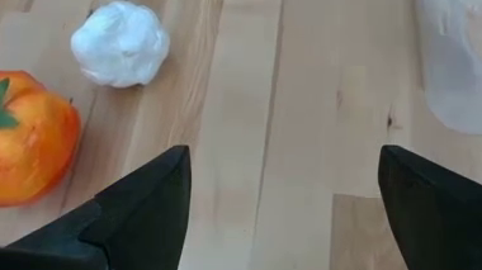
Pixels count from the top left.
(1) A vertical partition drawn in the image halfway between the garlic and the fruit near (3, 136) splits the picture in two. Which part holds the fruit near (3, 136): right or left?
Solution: Left
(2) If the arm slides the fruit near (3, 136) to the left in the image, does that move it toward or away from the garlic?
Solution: Away from
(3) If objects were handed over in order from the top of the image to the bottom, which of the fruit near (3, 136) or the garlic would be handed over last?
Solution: The fruit
